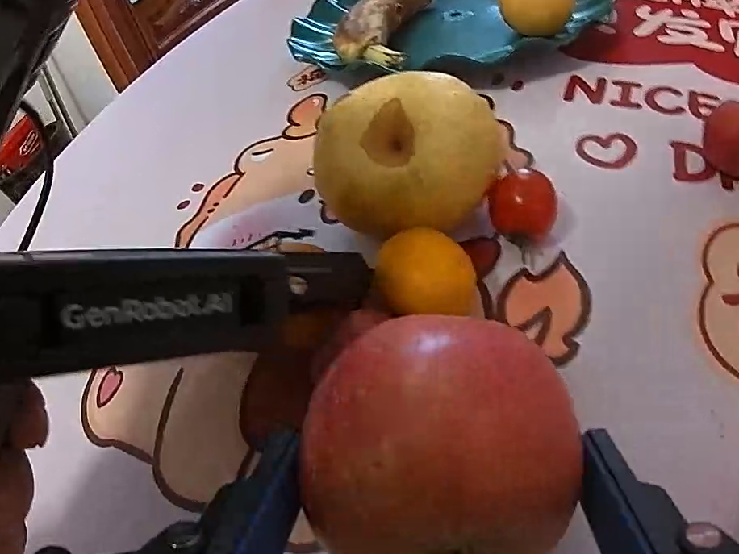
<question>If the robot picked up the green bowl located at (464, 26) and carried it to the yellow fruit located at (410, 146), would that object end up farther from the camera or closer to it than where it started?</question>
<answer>closer</answer>
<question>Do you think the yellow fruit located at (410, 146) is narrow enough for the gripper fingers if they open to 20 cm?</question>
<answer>yes</answer>
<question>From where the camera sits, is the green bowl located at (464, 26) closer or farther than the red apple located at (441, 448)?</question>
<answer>farther</answer>
